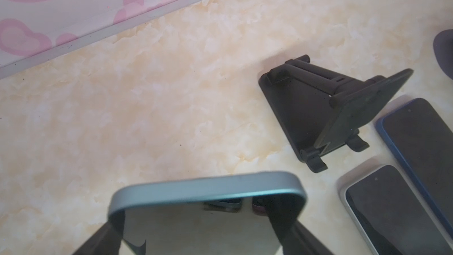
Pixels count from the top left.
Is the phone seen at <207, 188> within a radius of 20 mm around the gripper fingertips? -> No
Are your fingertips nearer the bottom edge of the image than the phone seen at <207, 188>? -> Yes
